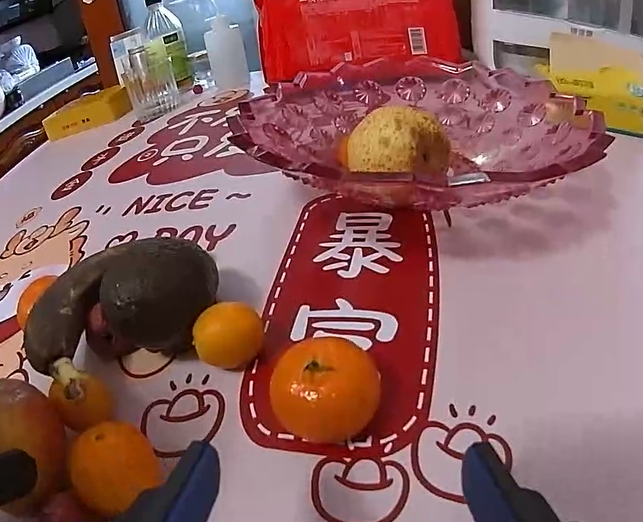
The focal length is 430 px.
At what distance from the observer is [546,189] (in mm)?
307

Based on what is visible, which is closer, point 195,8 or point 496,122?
point 496,122

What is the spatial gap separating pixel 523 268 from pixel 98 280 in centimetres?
25.5

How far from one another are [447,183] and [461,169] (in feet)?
0.525

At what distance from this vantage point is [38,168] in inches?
22.84

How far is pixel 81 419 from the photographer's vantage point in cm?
16.4

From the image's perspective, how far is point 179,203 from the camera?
0.360 m

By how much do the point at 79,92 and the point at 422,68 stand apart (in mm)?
1794

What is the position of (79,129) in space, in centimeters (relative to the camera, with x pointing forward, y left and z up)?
(68.0, 44.5, 26.3)

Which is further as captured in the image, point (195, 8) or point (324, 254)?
point (195, 8)

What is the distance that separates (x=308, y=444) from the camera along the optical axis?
0.559 feet

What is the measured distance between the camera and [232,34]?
620 millimetres

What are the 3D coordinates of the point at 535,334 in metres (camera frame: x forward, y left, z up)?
(0.199, -0.111, -0.035)

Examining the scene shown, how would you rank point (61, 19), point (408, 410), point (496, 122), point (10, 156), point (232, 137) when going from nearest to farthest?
point (408, 410) → point (232, 137) → point (496, 122) → point (10, 156) → point (61, 19)

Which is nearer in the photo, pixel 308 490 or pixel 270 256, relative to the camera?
pixel 308 490

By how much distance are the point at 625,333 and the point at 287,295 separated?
7.69 inches

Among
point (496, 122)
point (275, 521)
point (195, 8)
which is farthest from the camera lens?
point (195, 8)

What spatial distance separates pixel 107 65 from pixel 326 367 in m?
0.894

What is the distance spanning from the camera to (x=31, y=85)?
137.0 centimetres

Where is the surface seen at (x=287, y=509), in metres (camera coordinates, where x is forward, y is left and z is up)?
(0.148, 0.014, -0.098)

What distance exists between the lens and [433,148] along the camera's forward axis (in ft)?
0.885

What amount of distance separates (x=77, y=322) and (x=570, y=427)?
0.251 m

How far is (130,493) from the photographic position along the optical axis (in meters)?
0.137
